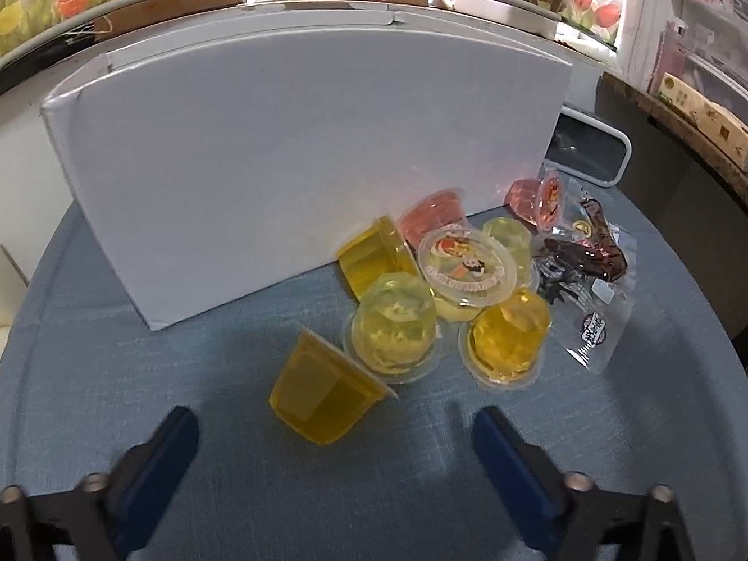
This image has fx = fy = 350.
Question: Can you see a dark meat snack pack?
Answer: Yes.

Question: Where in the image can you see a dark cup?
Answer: I can't spot any dark cup.

